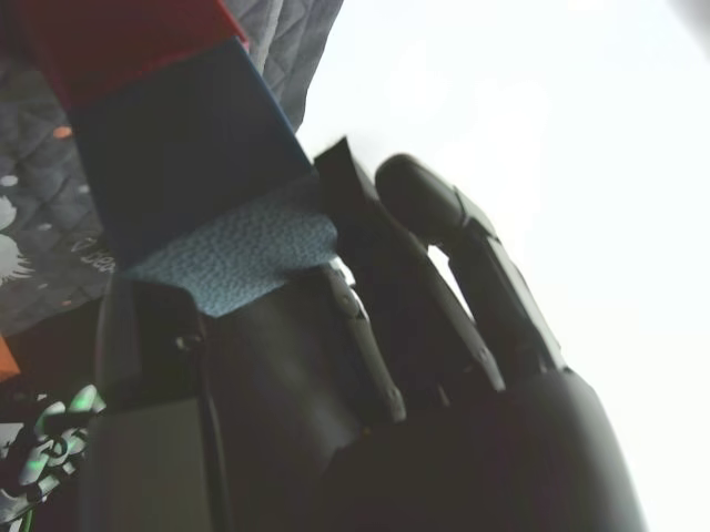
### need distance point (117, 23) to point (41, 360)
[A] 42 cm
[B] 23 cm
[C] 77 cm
A

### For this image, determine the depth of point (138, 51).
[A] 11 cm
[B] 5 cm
A

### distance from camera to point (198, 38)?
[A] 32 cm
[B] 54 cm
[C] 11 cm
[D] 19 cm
C

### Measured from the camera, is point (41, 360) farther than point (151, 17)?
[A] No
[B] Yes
B

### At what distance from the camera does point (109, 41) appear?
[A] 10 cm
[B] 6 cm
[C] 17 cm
A

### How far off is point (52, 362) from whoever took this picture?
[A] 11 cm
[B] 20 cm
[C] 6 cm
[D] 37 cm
D

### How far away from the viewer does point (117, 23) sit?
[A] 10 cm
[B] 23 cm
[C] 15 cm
A

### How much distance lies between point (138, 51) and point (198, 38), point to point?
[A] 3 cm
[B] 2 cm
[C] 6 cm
B

